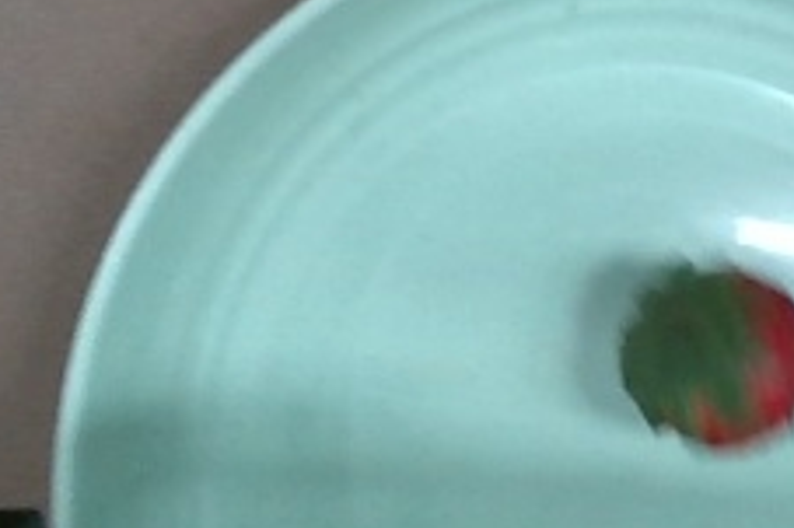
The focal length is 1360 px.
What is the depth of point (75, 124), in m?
0.238
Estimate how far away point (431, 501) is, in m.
0.236
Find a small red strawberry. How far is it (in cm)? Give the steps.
Position in the image: (718, 351)
Edge pixels: (692, 439), (744, 272)
Span in pixels = sqrt((744 - 692)^2 + (439 - 272)^2) = 175 px
Actual span: about 3.0 cm
Distance = focal length * actual span / span in pixels = 1360 * 3.0 / 175 = 23.3 cm
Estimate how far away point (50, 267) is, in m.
0.237
